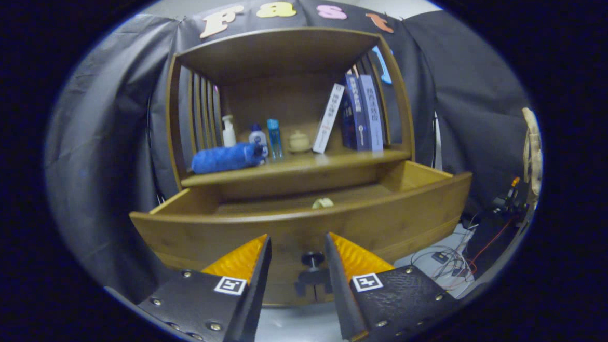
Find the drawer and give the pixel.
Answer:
(298, 222)

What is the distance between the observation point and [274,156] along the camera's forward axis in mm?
575

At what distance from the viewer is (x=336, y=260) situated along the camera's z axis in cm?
9.5

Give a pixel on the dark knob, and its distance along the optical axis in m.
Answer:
(312, 259), 0.158 m

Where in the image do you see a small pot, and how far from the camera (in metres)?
(298, 141), 0.552 metres

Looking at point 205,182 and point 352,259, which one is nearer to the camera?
point 352,259

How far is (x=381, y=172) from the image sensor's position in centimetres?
46.6

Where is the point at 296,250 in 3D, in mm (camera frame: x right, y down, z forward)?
(-8, 99, 165)

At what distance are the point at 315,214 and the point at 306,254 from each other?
59 millimetres

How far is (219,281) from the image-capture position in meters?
0.059

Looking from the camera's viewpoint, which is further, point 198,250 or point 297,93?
point 297,93

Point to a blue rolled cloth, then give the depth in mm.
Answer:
(226, 158), 359 mm

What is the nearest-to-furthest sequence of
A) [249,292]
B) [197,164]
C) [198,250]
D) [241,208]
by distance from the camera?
[249,292] → [198,250] → [197,164] → [241,208]

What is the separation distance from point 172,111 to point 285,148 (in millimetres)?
444

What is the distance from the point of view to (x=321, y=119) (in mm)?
583

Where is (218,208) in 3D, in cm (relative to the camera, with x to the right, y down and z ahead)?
(-24.2, 12.2, 43.1)

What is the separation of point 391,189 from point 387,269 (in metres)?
0.394

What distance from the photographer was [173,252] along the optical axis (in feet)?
0.525

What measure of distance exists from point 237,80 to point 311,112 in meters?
0.340

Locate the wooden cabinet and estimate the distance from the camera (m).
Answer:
(283,51), 0.381 m

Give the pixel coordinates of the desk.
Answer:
(294, 166)

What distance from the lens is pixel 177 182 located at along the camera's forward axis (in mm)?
297

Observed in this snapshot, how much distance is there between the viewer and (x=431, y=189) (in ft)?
0.536
